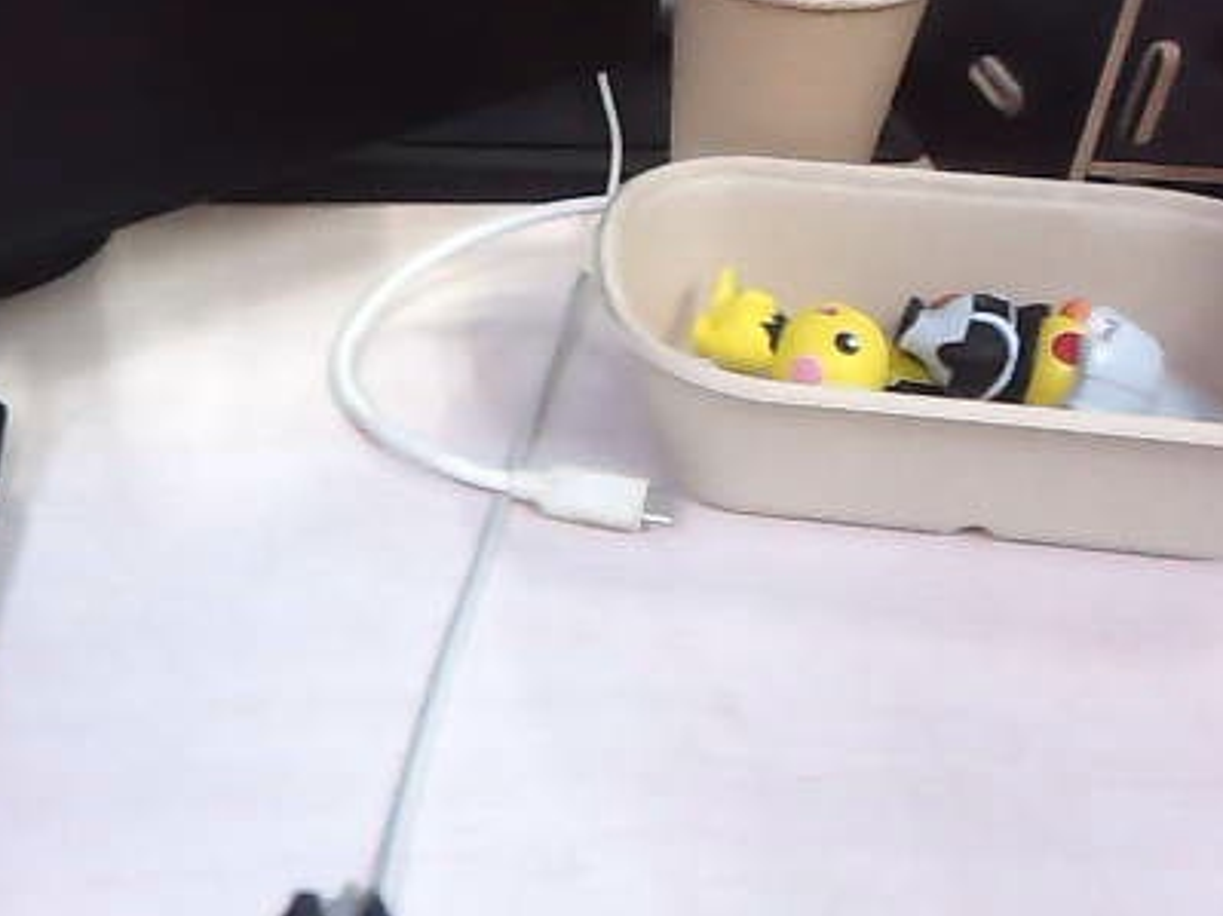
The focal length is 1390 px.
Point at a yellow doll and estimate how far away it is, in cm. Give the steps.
Location: (801, 344)
Edge pixels: (703, 310), (890, 369)
Apparent size = sqrt((890 - 703)^2 + (369 - 310)^2) = 196 px
Actual size: about 4.9 cm
Depth = focal length * actual size / apparent size = 1390 * 4.9 / 196 = 34.8 cm
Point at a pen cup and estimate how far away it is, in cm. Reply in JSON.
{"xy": [795, 29], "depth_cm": 36.5}
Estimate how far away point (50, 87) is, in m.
0.313
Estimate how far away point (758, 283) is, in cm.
38.6
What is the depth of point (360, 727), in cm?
27.6
